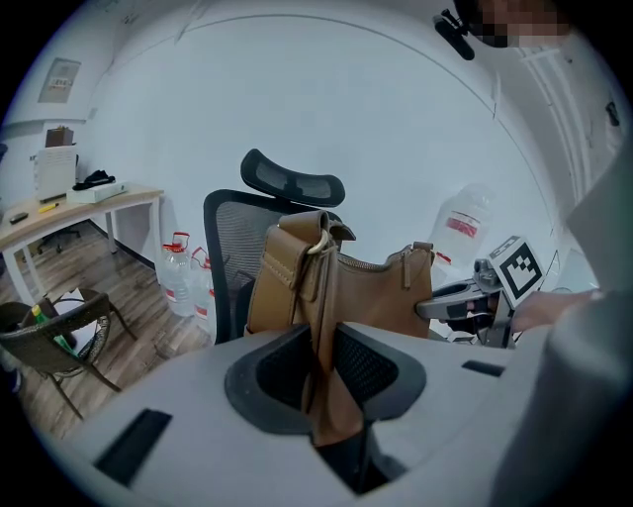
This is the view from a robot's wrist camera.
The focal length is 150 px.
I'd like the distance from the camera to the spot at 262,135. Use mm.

622

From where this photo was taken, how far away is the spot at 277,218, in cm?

52.9

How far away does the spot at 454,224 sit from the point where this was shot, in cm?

65.7

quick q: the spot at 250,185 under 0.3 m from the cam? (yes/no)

No

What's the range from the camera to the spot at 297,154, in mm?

667

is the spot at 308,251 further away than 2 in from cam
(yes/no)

Yes

